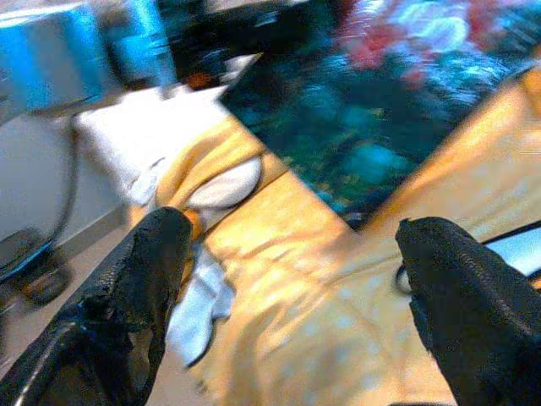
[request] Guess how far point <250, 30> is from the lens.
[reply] Roughly 217 mm.
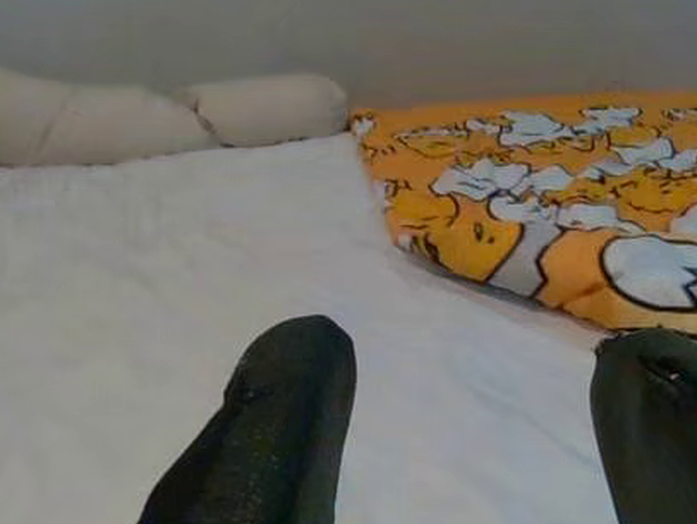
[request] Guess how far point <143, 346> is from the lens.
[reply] Roughly 645 mm.
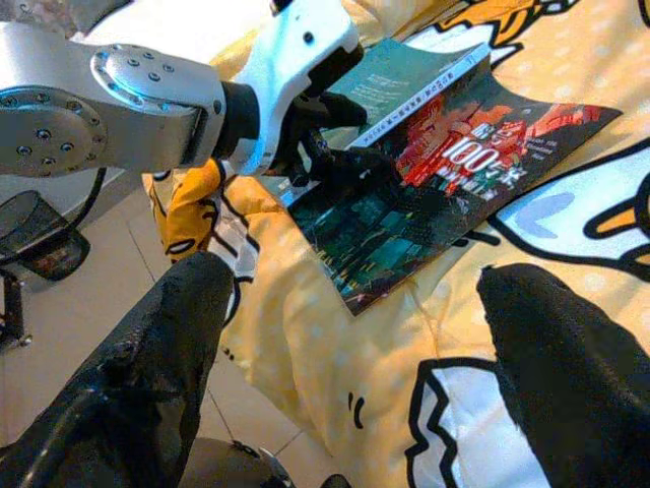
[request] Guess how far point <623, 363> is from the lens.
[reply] Roughly 62 mm.
